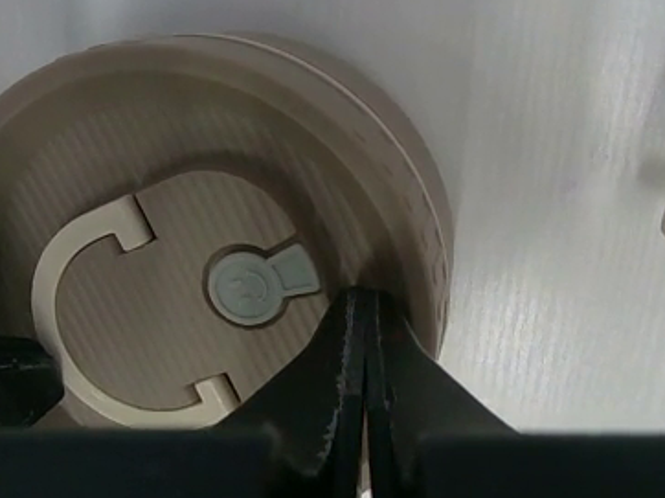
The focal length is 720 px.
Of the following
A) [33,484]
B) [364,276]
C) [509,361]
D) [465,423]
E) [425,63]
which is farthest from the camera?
[509,361]

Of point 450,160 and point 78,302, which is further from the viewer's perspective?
point 450,160

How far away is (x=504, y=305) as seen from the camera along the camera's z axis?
204mm

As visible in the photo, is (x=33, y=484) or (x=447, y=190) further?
(x=447, y=190)

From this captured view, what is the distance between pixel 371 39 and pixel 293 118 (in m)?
0.062

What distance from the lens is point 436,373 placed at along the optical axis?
0.099m

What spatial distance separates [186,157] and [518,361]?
0.116m

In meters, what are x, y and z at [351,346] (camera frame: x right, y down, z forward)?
(0.003, 0.015, 0.111)

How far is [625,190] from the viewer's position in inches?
7.28

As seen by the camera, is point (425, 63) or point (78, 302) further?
point (425, 63)

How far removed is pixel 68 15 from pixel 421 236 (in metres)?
0.130

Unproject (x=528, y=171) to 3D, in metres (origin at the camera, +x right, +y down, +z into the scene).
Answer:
(0.052, -0.021, 0.190)

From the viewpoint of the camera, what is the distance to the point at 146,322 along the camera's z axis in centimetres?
15.9

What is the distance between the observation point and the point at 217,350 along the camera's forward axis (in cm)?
15.8

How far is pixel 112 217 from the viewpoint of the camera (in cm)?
15.4

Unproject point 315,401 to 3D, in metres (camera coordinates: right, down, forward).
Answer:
(-0.002, 0.019, 0.090)

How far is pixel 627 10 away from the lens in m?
0.171

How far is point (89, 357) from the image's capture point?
0.543 ft

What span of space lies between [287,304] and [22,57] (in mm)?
124

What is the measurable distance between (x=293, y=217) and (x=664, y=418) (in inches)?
5.18

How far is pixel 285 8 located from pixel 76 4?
6.2 cm

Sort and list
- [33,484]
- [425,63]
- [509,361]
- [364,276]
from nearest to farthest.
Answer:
[33,484] → [364,276] → [425,63] → [509,361]

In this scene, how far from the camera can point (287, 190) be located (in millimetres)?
142
